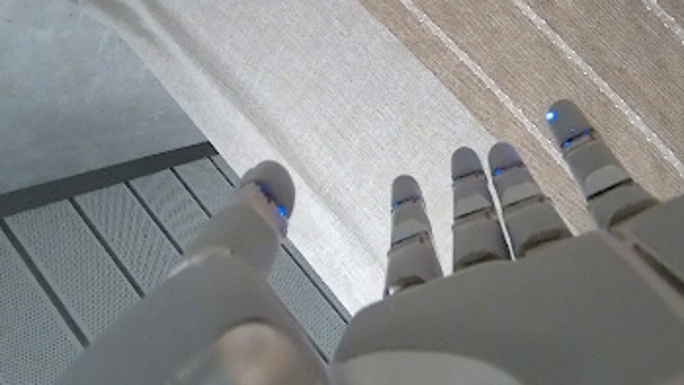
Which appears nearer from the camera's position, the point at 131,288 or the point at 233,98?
the point at 233,98

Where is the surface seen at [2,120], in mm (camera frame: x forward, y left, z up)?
(1264, 895, 185)

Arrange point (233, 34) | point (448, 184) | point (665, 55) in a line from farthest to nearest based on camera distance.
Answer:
1. point (233, 34)
2. point (448, 184)
3. point (665, 55)

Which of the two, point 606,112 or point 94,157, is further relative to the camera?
point 94,157

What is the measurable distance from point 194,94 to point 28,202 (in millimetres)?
830

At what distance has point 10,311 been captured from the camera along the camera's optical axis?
1.28 meters

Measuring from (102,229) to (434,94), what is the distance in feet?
4.29

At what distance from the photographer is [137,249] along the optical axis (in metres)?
1.60

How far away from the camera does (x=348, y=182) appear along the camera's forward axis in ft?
2.76

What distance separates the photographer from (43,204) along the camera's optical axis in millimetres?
1513

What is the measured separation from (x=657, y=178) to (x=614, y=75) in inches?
5.84

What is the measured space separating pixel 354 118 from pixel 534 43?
0.33m

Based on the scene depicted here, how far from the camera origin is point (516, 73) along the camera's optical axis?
2.065ft

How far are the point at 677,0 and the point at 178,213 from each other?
167.8 cm

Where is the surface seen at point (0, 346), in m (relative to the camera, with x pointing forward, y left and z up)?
(1.231, 0.842, -0.347)

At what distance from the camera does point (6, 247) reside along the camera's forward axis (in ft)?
4.51

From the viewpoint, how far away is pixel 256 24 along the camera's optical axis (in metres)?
0.87

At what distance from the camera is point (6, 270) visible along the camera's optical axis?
4.401ft

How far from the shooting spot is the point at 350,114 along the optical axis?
80.2 cm

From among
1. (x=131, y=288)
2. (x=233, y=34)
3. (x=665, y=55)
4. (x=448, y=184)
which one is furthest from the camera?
(x=131, y=288)

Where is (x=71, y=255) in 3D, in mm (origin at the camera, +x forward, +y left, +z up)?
(1469, 823, -169)

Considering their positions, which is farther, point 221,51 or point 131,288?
point 131,288

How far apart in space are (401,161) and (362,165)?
0.268 ft
